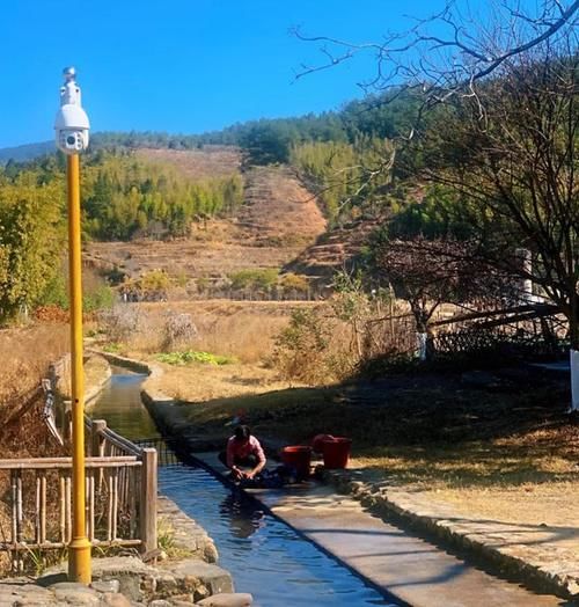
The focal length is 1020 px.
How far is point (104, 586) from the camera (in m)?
7.559
